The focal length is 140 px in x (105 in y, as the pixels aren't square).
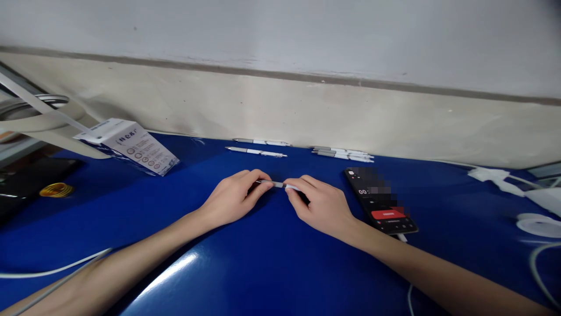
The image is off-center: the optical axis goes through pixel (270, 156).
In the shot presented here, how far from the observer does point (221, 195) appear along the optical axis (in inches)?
7.86

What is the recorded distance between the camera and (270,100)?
0.243 meters

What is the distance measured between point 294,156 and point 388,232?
0.756ft

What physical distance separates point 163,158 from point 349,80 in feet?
1.171

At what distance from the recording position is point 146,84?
0.774 ft

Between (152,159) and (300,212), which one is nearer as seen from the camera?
(300,212)

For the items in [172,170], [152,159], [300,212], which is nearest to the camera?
[300,212]

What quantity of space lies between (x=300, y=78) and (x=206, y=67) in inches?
5.66

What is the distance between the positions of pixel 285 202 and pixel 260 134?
0.683ft

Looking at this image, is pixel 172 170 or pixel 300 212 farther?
pixel 172 170

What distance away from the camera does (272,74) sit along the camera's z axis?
210 millimetres

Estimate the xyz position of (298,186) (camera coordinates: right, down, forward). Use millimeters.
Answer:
(44, 64, 220)

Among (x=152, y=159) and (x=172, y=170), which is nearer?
(x=152, y=159)

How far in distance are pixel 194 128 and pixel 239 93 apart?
17.9 cm

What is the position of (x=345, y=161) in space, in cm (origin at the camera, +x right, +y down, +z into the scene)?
(17.4, 1.7, 32.5)

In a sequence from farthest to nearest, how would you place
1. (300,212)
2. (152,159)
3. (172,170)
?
(172,170) → (152,159) → (300,212)

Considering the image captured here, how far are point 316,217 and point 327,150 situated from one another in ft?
0.694

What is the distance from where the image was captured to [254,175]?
0.722 feet

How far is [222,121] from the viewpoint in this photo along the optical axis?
30.8 cm

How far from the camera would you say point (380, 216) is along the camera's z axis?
232 mm

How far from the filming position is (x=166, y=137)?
13.72 inches

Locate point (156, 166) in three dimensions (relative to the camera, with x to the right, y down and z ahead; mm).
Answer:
(-204, 23, 247)

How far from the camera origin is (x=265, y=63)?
20.1 cm
